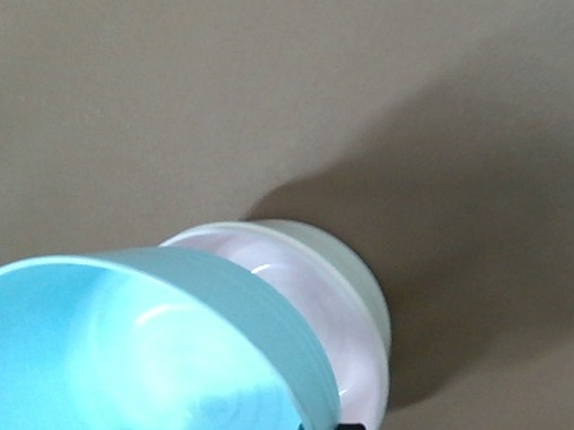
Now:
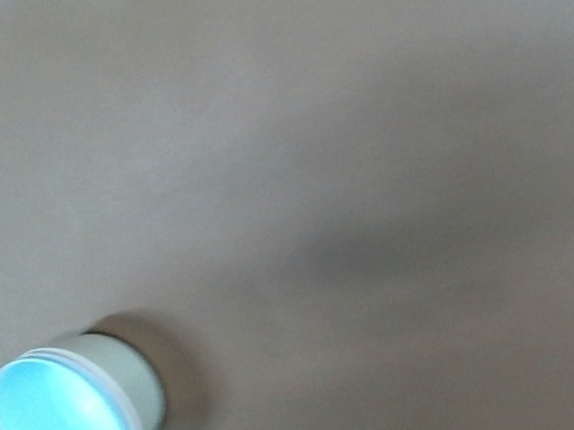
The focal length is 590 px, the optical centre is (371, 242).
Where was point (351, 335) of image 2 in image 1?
out of view
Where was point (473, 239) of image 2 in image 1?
out of view
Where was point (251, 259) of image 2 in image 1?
[561, 2]
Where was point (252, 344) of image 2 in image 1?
[563, 178]
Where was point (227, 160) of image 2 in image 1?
out of view
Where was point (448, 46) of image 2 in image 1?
out of view
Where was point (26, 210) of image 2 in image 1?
[137, 43]
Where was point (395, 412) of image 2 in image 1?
out of view
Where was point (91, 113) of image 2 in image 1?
out of view
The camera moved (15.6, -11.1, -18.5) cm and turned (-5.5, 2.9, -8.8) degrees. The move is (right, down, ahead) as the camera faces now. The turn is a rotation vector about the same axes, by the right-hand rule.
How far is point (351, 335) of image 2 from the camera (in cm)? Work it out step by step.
Same point in image 1: out of view, so can't triangulate
Estimated depth ≈ 39.6 cm
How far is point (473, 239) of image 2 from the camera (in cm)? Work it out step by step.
Same point in image 1: out of view, so can't triangulate
Estimated depth ≈ 34.6 cm
